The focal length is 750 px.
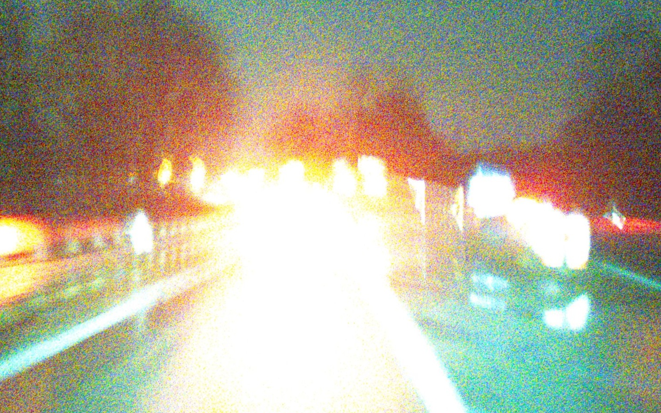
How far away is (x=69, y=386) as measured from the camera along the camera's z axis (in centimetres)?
649

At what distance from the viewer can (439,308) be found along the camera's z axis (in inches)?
446

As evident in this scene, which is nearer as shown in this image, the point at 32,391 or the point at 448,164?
the point at 32,391

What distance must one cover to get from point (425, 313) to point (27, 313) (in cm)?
556

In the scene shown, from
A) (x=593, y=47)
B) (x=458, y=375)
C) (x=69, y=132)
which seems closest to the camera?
(x=458, y=375)

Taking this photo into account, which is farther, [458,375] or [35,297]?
[35,297]

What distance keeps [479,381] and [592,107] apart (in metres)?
13.0

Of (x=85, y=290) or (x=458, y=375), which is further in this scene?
(x=85, y=290)

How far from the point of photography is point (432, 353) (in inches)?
307

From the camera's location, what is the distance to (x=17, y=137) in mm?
31172

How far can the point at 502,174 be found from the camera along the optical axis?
107 ft

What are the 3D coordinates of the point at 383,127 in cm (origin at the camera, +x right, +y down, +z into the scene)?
(482, -685, 6853)

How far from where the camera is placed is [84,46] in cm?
2942

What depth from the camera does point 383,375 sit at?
6.97 metres

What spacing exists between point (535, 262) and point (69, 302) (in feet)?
43.1

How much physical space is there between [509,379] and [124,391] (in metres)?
3.34

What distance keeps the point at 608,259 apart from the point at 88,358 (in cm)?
1391

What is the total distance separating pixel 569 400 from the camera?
240 inches

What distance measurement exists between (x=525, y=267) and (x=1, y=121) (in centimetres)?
2805

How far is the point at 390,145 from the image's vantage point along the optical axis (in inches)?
2724

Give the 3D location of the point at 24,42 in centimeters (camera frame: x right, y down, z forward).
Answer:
(-1225, -626, 3028)

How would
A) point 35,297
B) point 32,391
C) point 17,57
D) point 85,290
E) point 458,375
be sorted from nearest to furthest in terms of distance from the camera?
point 32,391, point 458,375, point 35,297, point 85,290, point 17,57

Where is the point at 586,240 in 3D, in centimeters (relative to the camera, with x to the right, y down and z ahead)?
(621, 78, 1823)
